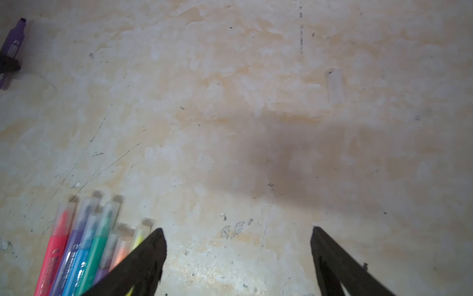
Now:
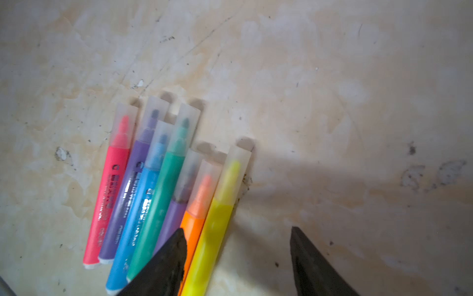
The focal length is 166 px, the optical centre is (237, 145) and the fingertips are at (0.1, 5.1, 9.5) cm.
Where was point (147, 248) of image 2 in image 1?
out of view
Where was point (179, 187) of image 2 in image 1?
[103, 259]
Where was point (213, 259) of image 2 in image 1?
out of view
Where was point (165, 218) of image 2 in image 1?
[94, 282]
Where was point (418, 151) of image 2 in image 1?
[227, 218]
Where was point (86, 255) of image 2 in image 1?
out of view
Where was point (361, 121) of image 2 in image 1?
[204, 205]
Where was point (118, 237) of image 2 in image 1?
out of view
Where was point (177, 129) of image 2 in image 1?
[103, 219]
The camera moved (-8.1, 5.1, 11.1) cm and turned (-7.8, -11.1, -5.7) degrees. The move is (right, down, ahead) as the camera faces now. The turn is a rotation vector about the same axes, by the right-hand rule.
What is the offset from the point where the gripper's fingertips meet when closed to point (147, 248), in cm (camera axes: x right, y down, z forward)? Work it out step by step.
In image 1: out of view, so can't triangulate
Estimated depth ~ 12.1 cm
Right of the camera ~ -6.7 cm
Down from the camera ~ 7.0 cm
From the fingertips = (right, down, depth) - fingertips = (-6.7, 7.0, 12.1) - (0.1, 5.1, 9.5) = (-6.8, 1.9, 2.6) cm
If I closed now, would that point be between the fingertips? no
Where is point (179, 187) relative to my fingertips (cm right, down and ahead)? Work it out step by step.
In image 1: (103, 259)
Lens distortion: small
Without the rotation = (103, 259) rotated by (7.8, 11.1, 5.7) degrees = (149, 208)
Parallax in x = 149 - 179 = -30 px
Pixels from centre = 149 - 237 = -88 px
Depth = (focal length * move right - pixels from centre * move ahead) / parallax = (166 * (-8.1) - (-88) * 11.1) / (-30) = (-1344.6 - (-976.8)) / (-30) = -367.8 / (-30) = 12.3 cm
Right of the camera ~ -4.4 cm
Down from the camera ~ 2.9 cm
From the fingertips = (right, down, depth) - fingertips = (-4.4, 2.9, 12.3) - (0.1, 5.1, 9.5) = (-4.5, -2.2, 2.8) cm
If I closed now, would that point be between the fingertips? no
